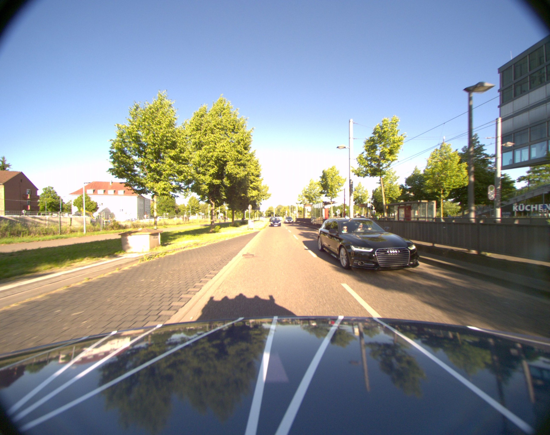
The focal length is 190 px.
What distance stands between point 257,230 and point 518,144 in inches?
1887

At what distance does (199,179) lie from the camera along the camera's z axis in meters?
16.5

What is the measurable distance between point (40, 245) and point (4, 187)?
5779 cm

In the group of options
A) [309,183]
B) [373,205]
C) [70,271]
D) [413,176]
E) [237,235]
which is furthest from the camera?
[373,205]

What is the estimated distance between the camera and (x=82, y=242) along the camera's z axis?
511 inches

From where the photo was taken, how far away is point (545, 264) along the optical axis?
3.73 m

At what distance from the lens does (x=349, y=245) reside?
601 cm

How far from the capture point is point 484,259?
15.6 ft

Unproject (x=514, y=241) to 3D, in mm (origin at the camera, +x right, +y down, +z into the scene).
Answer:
(5188, 467, 4199)

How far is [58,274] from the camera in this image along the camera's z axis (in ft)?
17.1

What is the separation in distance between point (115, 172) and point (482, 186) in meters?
40.2

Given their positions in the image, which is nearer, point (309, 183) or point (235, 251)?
point (235, 251)

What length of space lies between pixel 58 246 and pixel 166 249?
798cm

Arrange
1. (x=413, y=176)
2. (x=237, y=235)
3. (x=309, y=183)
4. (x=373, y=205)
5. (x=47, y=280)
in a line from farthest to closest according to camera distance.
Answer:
(x=373, y=205), (x=413, y=176), (x=309, y=183), (x=237, y=235), (x=47, y=280)

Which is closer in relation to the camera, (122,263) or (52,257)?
(122,263)

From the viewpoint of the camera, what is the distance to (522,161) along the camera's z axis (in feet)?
108

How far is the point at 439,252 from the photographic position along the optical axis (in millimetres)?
6209

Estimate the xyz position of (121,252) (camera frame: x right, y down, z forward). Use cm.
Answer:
(-711, 148, 888)

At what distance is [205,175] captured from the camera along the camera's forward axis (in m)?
17.1

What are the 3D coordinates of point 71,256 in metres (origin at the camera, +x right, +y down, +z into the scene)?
(-8.19, 1.45, 7.75)

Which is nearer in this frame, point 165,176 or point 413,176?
point 165,176

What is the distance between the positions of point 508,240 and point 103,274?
9970 mm

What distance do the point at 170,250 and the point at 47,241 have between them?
36.9 ft
